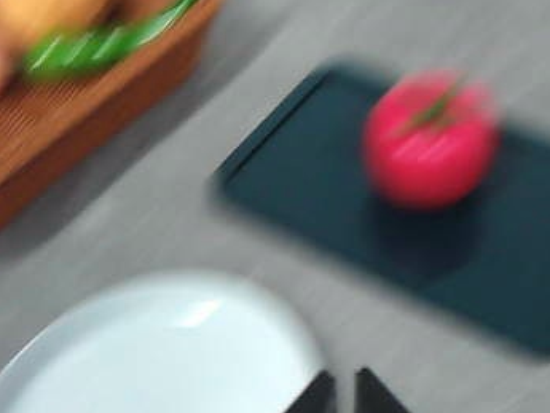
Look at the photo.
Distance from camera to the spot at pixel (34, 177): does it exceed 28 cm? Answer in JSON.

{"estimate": true}

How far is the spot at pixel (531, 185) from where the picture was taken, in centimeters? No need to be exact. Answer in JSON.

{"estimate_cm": 47}

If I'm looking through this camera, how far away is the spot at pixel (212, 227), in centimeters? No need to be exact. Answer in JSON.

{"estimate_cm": 49}

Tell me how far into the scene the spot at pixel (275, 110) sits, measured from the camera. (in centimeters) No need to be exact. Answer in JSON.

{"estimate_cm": 55}

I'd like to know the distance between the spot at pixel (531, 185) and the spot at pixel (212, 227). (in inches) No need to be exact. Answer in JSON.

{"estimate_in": 8}

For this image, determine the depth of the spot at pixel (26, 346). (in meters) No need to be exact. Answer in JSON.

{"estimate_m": 0.42}

